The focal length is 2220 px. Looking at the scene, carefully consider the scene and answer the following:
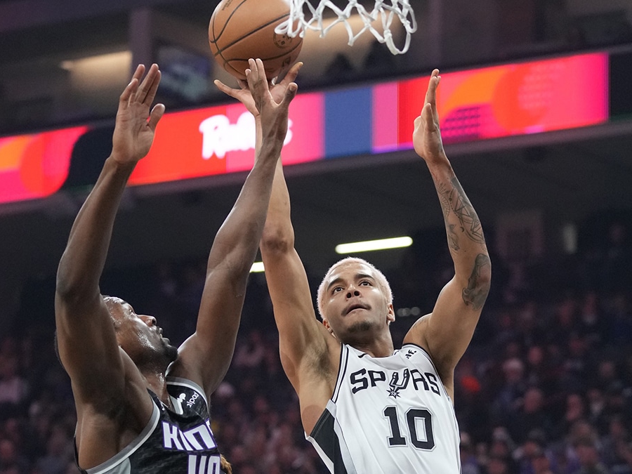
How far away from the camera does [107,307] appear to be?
5.85m

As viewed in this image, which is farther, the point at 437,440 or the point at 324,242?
the point at 324,242

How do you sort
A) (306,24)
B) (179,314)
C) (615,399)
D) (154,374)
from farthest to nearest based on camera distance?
(179,314)
(615,399)
(306,24)
(154,374)

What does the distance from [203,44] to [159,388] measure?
24.4 metres

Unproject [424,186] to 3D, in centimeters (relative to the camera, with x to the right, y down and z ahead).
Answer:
(133, -62, 2725)

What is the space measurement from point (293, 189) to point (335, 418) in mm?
20211

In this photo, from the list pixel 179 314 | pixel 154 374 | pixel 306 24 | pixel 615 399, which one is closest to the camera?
pixel 154 374

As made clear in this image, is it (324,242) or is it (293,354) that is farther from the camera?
(324,242)

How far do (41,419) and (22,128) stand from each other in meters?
3.49

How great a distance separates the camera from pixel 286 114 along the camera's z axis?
6609 millimetres

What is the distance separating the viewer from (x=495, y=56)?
72.6ft

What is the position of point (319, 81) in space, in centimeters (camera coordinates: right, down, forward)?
(4, -166, 2370)

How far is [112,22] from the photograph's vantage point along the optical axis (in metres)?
33.9

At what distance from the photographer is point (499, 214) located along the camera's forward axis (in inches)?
1136

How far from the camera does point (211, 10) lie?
31503mm

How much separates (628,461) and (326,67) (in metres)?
9.64

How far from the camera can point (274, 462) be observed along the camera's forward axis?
21903mm

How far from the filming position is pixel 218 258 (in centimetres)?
663

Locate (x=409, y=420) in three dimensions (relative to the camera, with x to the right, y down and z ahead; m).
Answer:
(0.33, 0.65, 7.87)

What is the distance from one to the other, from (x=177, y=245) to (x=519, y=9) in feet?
33.9

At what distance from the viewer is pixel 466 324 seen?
847cm

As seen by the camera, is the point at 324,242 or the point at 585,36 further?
the point at 324,242

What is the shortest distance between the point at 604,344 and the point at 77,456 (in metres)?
17.1
